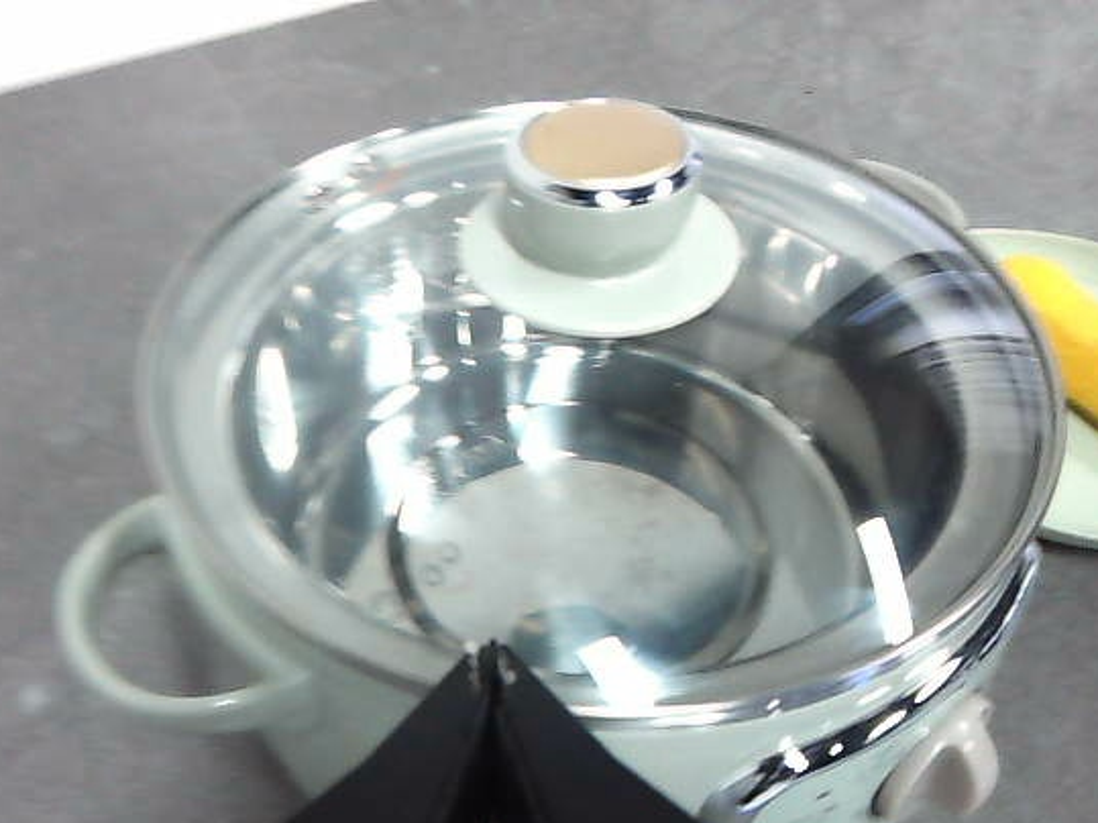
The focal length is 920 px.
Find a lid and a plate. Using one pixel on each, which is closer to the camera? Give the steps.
Lid: at (752, 469), depth ≈ 32.8 cm
Plate: at (1088, 508), depth ≈ 38.0 cm
Compare the depths: 32.8 < 38.0
Closer: lid
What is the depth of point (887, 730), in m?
0.202
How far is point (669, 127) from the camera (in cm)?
21.4
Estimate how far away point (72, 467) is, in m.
0.420
